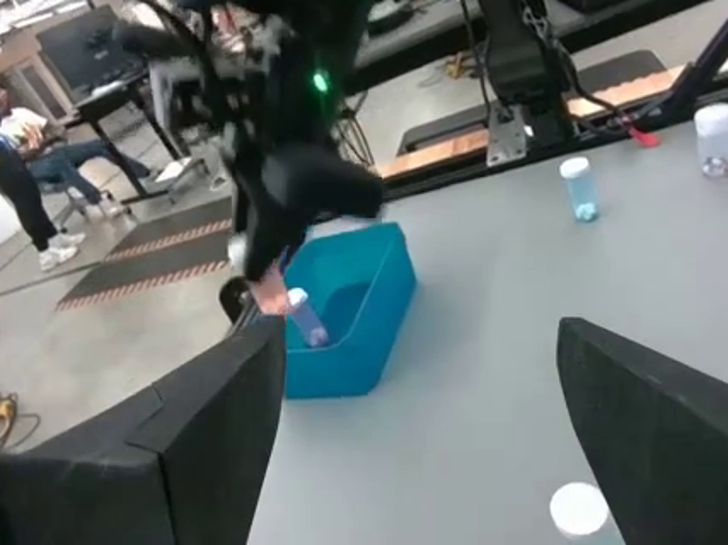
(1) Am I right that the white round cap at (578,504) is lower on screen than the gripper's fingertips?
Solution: yes
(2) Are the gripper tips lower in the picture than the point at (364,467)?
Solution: no
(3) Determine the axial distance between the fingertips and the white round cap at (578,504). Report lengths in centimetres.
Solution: 12.2
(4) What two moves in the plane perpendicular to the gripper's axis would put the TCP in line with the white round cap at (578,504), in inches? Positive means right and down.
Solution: 3.7, 6.6
